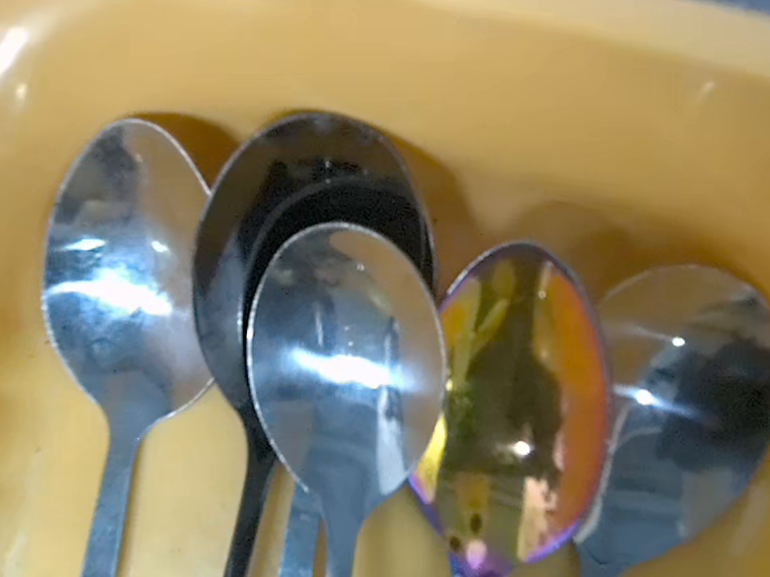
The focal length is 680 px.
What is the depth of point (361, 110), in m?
0.102
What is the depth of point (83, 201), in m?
0.115
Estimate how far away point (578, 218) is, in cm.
11.5
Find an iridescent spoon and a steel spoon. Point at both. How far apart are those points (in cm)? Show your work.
Iridescent spoon: pixel (509, 469), depth ≈ 11.0 cm
Steel spoon: pixel (692, 329), depth ≈ 10.9 cm
Difference in the image plane ≈ 3.6 cm
Depth difference = 11.0 - 10.9 = 0.1 cm
Total distance = sqrt(difference in the image plane^2 + depth difference^2) = sqrt(3.6^2 + 0.1^2) = 3.6 cm
